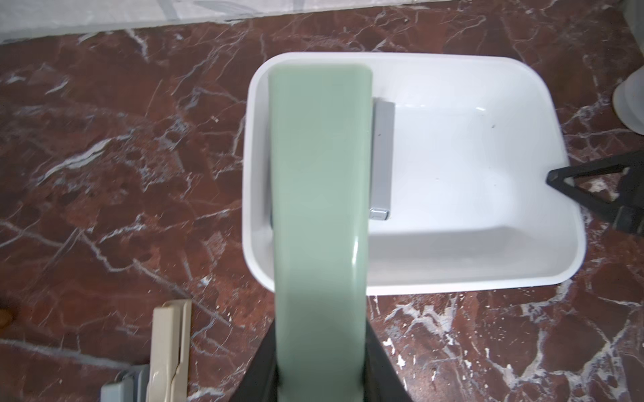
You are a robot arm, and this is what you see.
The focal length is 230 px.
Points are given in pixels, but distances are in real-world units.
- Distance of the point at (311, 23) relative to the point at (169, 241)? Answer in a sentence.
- The Euclidean distance from the point at (169, 241) to the point at (311, 23) measures 36.2 cm.
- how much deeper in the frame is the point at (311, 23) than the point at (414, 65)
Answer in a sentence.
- The distance from the camera to the point at (311, 23) exceeds that to the point at (414, 65) by 8.5 cm.
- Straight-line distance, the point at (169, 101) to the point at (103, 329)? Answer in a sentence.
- The segment joining the point at (169, 101) and the point at (103, 329) has a length of 27.7 cm.
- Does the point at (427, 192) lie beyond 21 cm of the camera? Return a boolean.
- true
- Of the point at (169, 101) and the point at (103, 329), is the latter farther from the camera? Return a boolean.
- false
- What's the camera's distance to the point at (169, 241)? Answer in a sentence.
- Measured from the camera, the point at (169, 241) is 28.0 cm away.
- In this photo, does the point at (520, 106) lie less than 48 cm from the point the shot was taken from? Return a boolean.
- true
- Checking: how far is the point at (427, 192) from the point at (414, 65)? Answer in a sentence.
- The distance from the point at (427, 192) to the point at (414, 65) is 15.0 cm.
